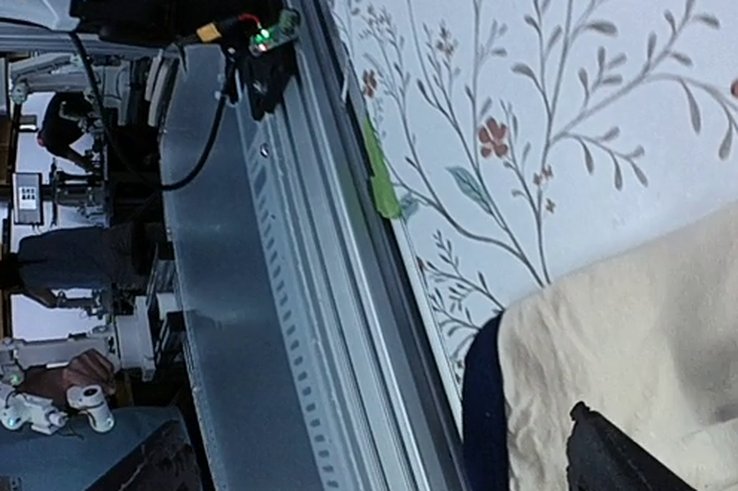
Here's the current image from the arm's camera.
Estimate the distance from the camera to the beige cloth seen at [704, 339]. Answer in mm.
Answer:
108
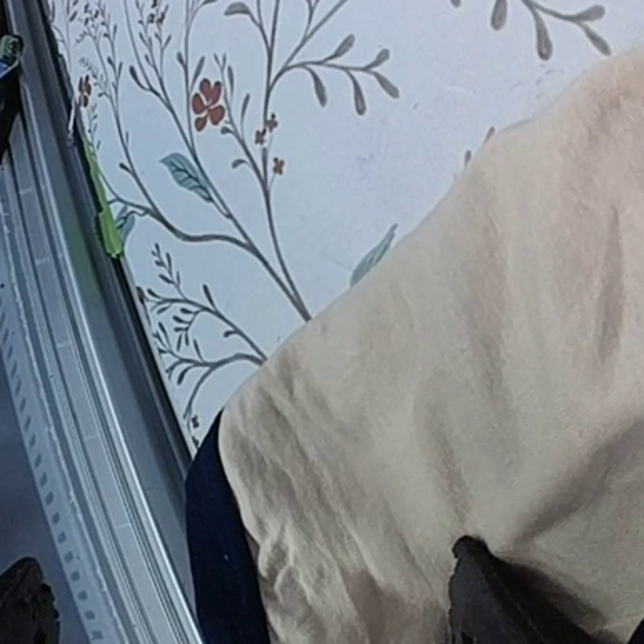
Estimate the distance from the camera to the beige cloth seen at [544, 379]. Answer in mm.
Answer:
79
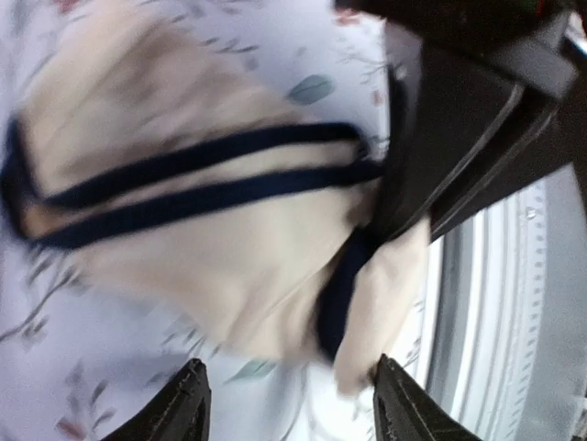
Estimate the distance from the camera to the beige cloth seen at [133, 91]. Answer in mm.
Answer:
95
